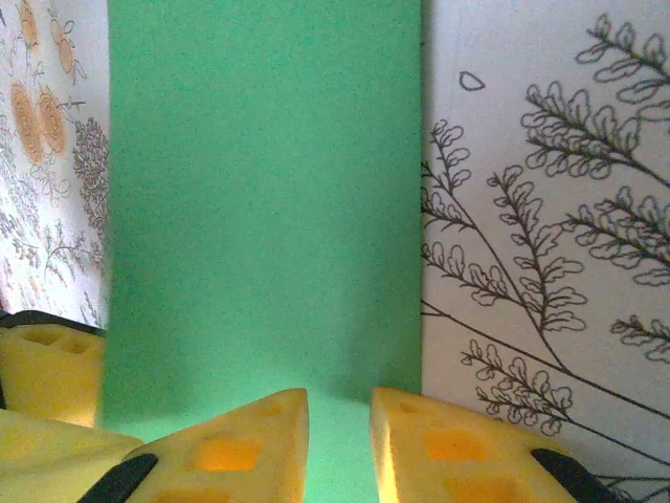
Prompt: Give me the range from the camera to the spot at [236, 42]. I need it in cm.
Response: 9.1 centimeters

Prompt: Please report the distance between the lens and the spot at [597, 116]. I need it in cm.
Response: 5.3 centimeters

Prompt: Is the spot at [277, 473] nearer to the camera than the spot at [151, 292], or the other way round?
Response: the spot at [277, 473]

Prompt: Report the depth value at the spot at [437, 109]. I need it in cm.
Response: 6.6 centimeters

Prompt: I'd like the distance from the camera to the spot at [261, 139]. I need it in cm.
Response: 9.3 centimeters

